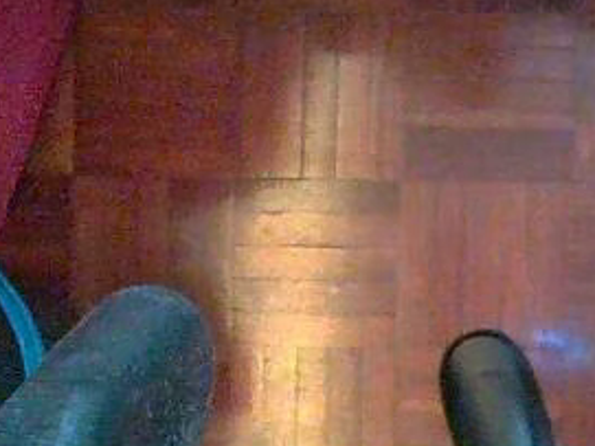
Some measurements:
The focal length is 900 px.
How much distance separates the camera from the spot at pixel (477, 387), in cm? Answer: About 61.3 cm.
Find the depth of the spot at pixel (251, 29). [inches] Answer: About 27.3 in.
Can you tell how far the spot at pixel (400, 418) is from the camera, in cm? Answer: About 66.1 cm.
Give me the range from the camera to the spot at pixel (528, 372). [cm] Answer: About 62.7 cm.
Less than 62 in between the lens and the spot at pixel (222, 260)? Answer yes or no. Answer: Yes.
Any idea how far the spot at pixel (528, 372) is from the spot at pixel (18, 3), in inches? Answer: About 17.0 in.
